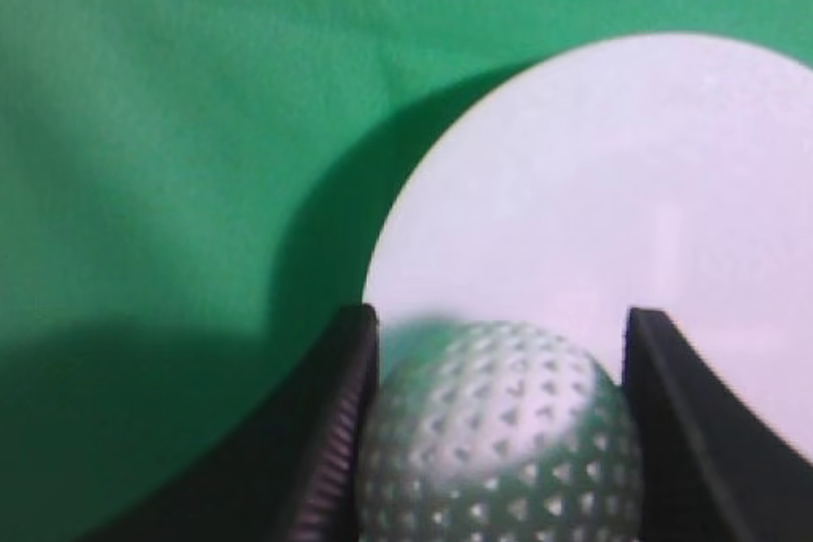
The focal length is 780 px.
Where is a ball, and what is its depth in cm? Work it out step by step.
Position in the image: (501, 456)
Edges: (361, 448), (638, 448)
Span in the image = 638 − 361 = 277 px
Real span ≈ 3.5 cm
Depth = focal length × real span ÷ span in the image = 780 × 3.5 ÷ 277 = 9.9 cm
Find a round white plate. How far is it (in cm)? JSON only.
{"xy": [689, 176], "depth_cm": 16.3}
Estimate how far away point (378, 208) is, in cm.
17.6
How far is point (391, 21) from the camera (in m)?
0.173
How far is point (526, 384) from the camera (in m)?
0.096
